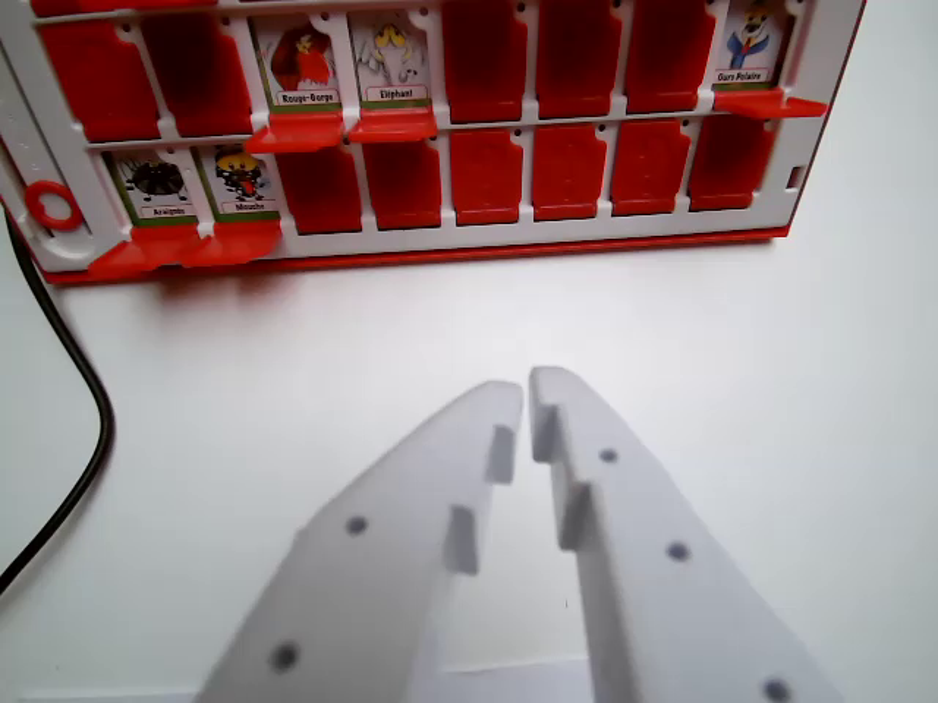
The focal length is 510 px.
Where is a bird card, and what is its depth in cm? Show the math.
Location: (295, 51)
Opposite edges: (261, 68), (333, 58)
Apparent size = √((333 − 261)² + (68 − 58)²) = 73 px
True size ≈ 2.4 cm
Depth = focal length × true size ÷ apparent size = 510 × 2.4 ÷ 73 = 16.8 cm
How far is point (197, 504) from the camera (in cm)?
19.5
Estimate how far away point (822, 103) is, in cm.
18.3
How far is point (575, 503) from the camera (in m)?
0.070
